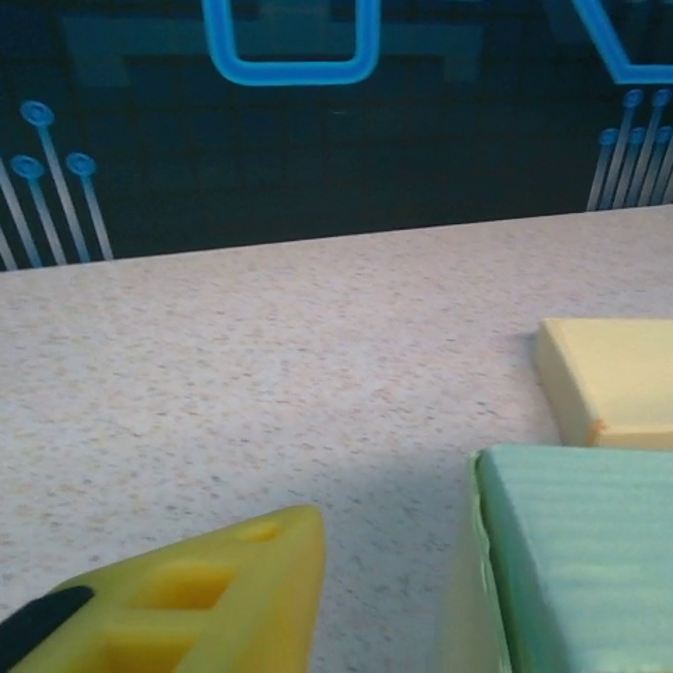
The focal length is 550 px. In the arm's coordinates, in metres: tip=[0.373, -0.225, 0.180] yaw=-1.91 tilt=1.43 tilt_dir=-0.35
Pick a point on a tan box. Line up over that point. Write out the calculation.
Tan box: pixel (633, 384)
Going straight down, the gripper lands: below the image
Offset right in the image ≈ 0.135 m
Offset up in the image ≈ 0.195 m
Image right, in the arm's axes = (cos(yaw), sin(yaw)) = (cos(-1.91), sin(-1.91)) = (-0.333, -0.943)
Image up, in the arm's axes = (-sin(yaw), cos(yaw)) = (0.943, -0.333)
Move = offset right × image right + offset up × image up = 0.135 × (-0.333, -0.943) + 0.195 × (0.943, -0.333) = (0.139, -0.192) m
Target = tip + move = (0.373, -0.225) + (0.139, -0.192) = (0.512, -0.417) m
Length of the move = √(0.139² + (-0.192)²) = 0.237 m
Lined up already (within 0.02 m)? 0.237 ≥ 0.02, so no
